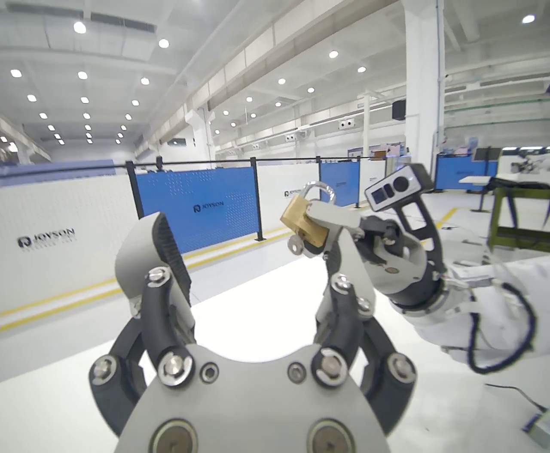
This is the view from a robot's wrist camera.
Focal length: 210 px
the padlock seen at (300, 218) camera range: 0.19 m
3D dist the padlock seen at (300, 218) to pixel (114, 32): 9.63 m
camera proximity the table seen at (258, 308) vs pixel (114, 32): the table seen at (258, 308)
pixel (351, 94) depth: 7.90 m
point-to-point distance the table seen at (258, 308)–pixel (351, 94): 9.87 m
